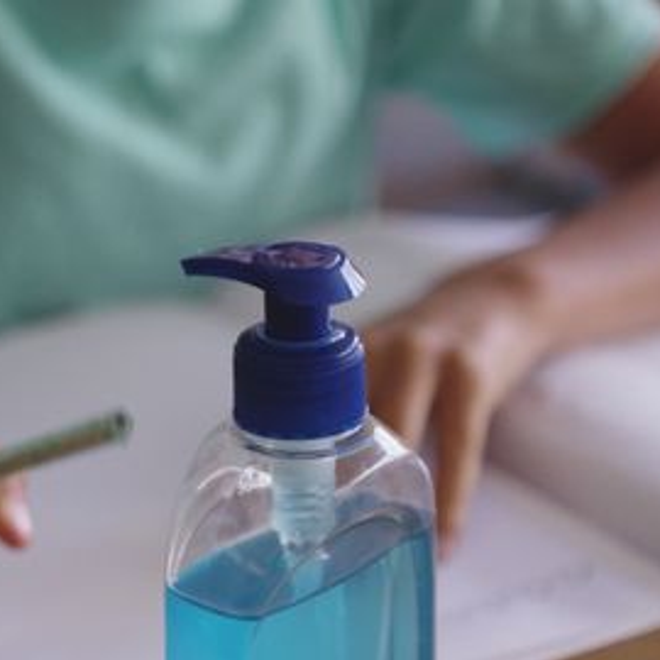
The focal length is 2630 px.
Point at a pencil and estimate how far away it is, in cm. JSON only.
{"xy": [25, 455], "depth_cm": 76.4}
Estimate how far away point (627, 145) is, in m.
1.13
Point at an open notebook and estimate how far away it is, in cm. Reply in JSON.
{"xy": [539, 529], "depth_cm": 91.1}
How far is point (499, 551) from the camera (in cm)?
89.7
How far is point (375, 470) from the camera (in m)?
0.72
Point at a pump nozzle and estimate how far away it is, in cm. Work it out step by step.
Location: (297, 372)
Opposite edges: (282, 243), (314, 546)
Size in pixels = √((314 − 282)² + (546 − 243)²) = 305 px
True size ≈ 8.0 cm
Distance = focal length × true size / size in pixels = 2630 × 8.0 / 305 = 69.0 cm
